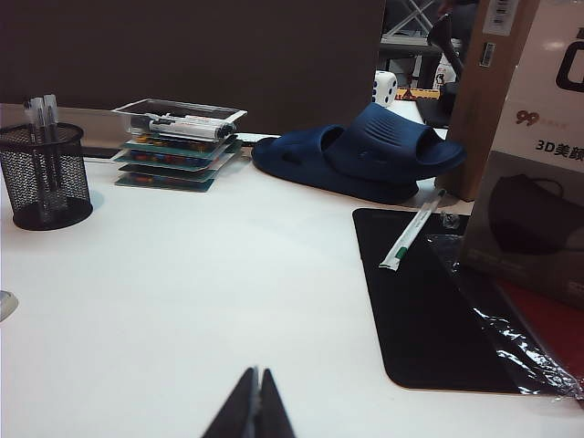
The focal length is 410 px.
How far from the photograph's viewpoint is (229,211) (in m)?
0.529

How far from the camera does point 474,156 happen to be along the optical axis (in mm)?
577

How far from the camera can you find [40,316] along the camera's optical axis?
13.38 inches

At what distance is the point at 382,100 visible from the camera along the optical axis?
1120mm

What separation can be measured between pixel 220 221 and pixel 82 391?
25.5 centimetres

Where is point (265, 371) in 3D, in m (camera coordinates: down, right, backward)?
(0.110, -0.022, -0.296)

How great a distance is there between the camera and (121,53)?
713mm

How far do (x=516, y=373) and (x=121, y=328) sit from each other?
12.04 inches

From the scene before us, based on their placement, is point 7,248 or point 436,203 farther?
point 436,203

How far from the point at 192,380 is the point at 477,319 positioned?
0.790ft

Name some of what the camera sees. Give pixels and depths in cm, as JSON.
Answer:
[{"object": "black mat", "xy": [429, 311], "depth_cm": 36.9}]

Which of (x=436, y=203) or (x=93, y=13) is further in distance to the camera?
(x=93, y=13)

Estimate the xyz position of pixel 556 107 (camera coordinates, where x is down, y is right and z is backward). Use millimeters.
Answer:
(-88, 206, -332)

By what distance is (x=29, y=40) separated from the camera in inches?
27.87

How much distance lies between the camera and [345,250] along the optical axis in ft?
1.500

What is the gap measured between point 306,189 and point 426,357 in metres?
0.331

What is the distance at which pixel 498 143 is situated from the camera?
367 mm

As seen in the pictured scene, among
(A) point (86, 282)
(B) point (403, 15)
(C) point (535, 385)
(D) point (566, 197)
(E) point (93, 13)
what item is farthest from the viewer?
(B) point (403, 15)
